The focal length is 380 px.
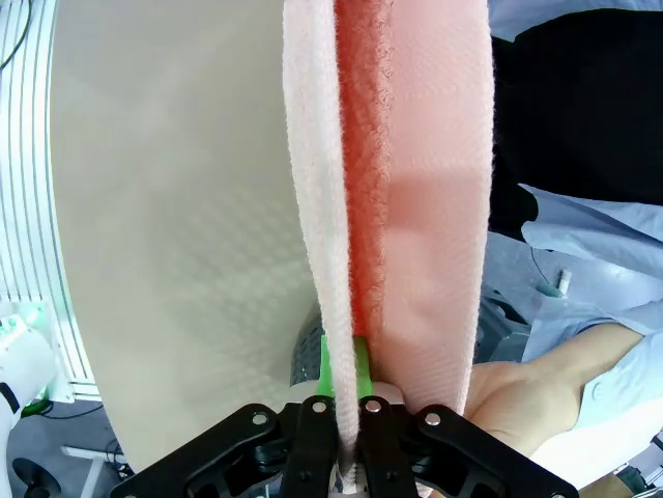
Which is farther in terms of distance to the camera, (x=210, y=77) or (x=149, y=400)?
(x=149, y=400)

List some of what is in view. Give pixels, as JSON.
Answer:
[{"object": "towel", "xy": [390, 206]}]

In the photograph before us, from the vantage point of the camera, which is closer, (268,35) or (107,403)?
(268,35)

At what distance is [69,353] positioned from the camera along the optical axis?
60.5 centimetres

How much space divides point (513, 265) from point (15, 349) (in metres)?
1.811

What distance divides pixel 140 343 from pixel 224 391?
0.146 metres

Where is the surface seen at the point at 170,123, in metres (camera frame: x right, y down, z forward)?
(-0.196, -0.159, 0.405)

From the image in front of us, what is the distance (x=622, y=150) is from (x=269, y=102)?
0.409 m

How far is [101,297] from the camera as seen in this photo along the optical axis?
451mm

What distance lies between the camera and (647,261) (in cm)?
30.3

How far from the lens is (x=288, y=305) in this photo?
1.658 feet

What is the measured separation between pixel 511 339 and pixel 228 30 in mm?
1277

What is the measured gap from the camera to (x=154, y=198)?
429mm

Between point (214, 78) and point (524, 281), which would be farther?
point (524, 281)

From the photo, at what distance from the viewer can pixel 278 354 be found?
526 mm

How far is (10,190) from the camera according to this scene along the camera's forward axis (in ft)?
1.624

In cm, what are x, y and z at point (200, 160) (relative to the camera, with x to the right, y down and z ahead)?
(-16.1, -11.6, 42.6)

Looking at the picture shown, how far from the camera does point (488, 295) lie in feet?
5.134
